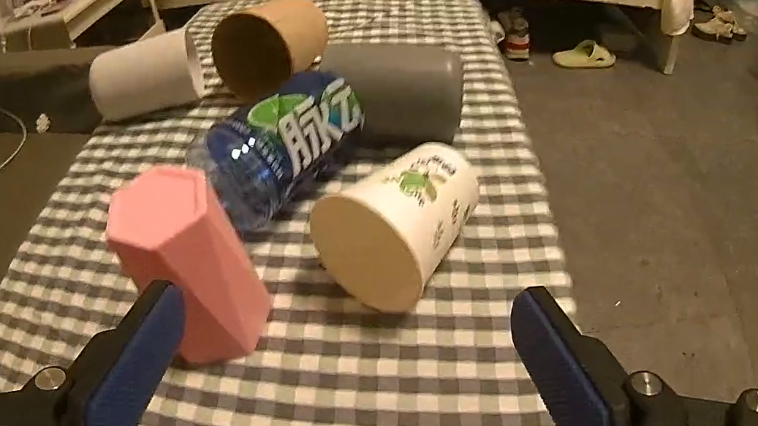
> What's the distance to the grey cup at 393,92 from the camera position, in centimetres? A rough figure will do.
31 cm
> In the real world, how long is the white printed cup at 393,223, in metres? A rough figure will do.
0.10 m
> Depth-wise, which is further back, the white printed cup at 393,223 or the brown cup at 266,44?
the brown cup
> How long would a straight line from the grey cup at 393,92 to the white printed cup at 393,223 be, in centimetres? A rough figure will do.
13 cm
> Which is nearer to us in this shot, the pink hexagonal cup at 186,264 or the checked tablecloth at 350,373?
the pink hexagonal cup
